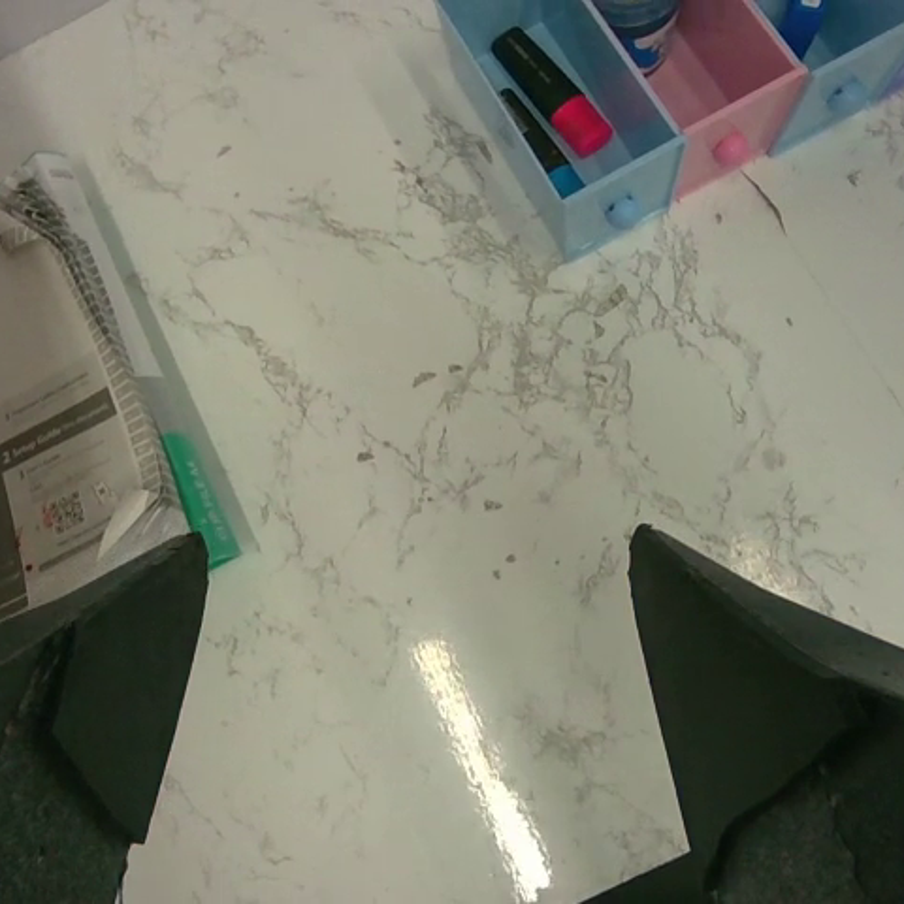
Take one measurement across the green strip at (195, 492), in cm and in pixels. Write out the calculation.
Real size ≈ 8.8 cm
Endpoints: (168, 432), (227, 562)
Size in the image = sqrt((227 - 168)^2 + (562 - 432)^2) = 143 px
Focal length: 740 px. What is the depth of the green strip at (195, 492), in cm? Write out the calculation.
Depth = focal length * real size / size in the image = 740 * 8.8 / 143 = 45.5 cm
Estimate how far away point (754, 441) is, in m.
0.433
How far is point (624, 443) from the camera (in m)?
0.444
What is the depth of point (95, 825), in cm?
9.9
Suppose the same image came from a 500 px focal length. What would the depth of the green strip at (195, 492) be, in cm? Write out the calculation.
Depth = focal length * real size / size in the image = 500 * 8.8 / 143 = 30.8 cm
